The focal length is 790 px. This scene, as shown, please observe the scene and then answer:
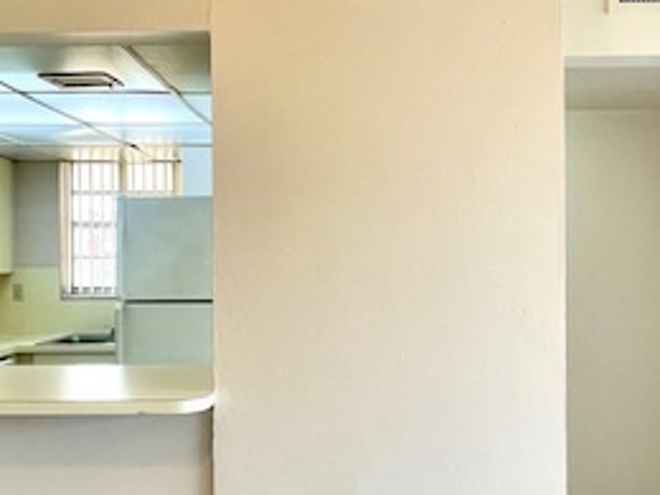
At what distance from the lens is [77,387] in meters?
2.22

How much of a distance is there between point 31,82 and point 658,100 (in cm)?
267

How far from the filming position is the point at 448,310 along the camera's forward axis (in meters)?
2.10

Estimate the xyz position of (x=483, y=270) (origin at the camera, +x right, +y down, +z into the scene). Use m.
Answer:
(0.41, 0.06, 2.10)

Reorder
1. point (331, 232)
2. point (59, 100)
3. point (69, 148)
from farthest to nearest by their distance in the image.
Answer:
point (69, 148) → point (59, 100) → point (331, 232)

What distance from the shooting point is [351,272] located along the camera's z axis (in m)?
2.10

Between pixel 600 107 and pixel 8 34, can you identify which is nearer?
pixel 8 34

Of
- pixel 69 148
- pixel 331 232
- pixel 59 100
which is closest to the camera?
pixel 331 232

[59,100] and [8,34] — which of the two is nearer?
[8,34]

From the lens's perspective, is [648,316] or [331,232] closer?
[331,232]

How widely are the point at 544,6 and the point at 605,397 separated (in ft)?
7.47

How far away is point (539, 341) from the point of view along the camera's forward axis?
2087 millimetres

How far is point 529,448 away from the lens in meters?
2.09

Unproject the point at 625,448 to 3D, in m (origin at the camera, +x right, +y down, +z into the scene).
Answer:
(1.42, 0.97, 3.73)

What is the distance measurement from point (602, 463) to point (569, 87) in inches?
70.2

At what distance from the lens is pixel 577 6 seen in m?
2.30

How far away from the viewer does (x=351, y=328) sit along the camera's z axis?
6.90 ft

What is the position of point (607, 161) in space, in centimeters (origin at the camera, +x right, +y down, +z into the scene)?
(134, -41, 377)

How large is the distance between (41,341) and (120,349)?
154cm

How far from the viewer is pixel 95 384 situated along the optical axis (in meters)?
2.25

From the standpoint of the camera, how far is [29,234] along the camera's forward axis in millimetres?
5594

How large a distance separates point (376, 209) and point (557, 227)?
481 mm

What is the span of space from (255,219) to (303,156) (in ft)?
0.69
